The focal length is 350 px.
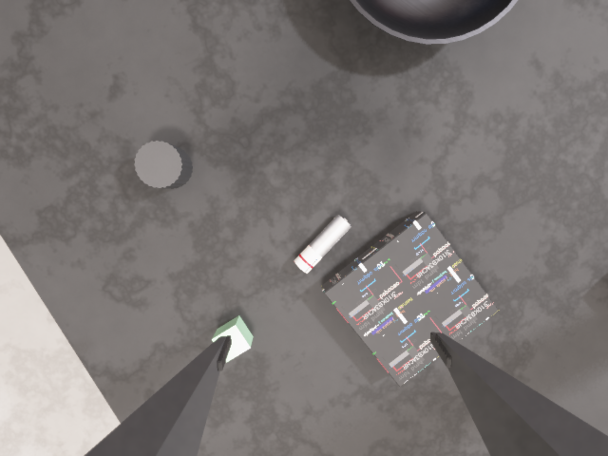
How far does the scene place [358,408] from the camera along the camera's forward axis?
0.963 feet

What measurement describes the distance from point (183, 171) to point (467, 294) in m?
0.229

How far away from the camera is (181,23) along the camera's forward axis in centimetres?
25.8

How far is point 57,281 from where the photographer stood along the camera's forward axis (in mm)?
272

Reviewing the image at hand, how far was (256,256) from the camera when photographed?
277mm

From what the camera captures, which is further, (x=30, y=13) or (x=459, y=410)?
(x=459, y=410)

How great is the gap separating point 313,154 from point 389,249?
0.093 metres

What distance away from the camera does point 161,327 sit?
0.917 ft

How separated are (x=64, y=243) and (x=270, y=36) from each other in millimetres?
223

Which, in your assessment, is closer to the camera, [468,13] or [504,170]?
[468,13]

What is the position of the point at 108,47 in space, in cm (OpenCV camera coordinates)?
(-14.4, -13.3, 25.8)

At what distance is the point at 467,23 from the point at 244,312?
270 millimetres

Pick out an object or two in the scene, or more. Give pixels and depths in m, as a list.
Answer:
- cap (162, 165): 0.241 m
- box (408, 296): 0.265 m
- battery (322, 243): 0.264 m
- cube (237, 334): 0.261 m

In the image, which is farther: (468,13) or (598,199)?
(598,199)

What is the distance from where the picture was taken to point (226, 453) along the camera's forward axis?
29.2 cm

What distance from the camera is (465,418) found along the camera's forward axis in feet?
0.980

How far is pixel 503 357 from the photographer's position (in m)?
0.295

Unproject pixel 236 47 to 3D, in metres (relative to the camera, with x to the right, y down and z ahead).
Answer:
(-0.051, -0.135, 0.262)
